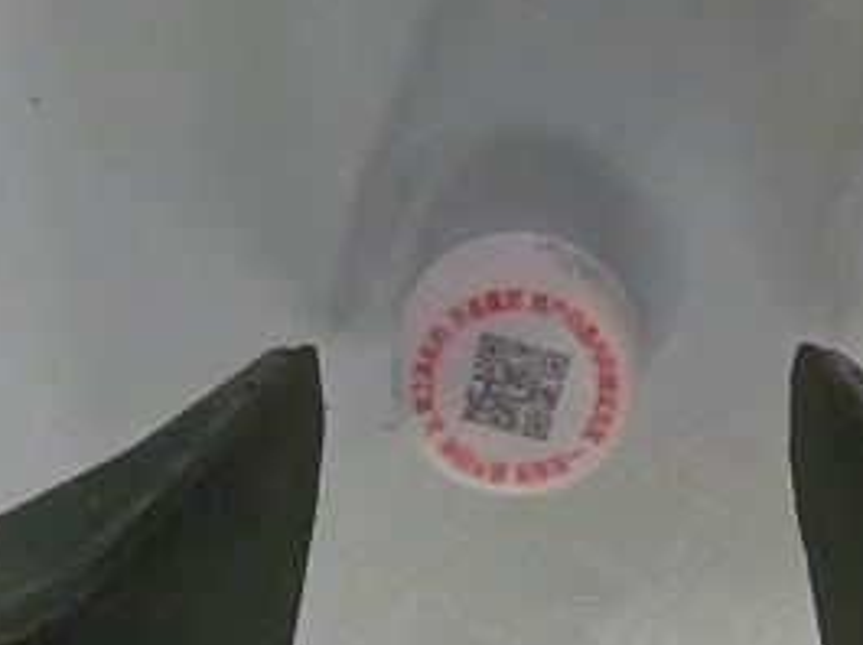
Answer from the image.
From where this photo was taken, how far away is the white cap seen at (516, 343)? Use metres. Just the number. 0.145
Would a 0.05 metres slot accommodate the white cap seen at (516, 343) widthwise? Yes.
